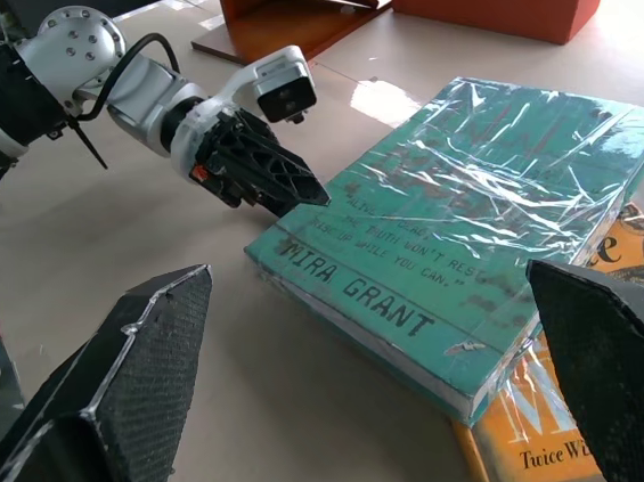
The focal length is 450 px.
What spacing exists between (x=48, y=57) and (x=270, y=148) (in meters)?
0.168

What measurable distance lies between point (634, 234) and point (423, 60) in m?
0.299

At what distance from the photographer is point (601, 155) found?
0.260 metres

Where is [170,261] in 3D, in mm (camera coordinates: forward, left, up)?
(338, 114, -15)

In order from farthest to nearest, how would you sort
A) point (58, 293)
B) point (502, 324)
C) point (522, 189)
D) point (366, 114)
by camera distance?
point (366, 114), point (58, 293), point (522, 189), point (502, 324)

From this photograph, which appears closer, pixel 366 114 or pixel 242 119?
pixel 242 119

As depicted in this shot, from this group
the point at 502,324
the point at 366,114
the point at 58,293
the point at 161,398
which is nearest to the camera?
the point at 161,398

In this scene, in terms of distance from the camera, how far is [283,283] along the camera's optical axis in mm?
255

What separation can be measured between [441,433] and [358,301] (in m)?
0.082

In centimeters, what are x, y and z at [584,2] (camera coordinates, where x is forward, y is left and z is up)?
(44.8, -27.1, 24.6)

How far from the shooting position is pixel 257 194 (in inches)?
12.21

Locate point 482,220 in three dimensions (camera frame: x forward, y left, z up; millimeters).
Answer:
(250, -90, 12)

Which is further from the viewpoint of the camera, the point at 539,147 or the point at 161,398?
the point at 539,147

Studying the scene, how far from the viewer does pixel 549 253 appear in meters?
0.224

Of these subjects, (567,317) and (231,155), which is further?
(231,155)

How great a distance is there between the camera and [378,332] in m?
0.217

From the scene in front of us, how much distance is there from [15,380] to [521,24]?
564 mm

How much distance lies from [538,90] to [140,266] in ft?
1.049

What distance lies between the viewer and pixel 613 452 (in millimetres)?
72

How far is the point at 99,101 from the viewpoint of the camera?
314 mm

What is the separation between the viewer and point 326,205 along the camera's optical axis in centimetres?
28.4

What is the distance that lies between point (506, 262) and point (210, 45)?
1.574 ft

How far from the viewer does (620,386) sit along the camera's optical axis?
0.070m
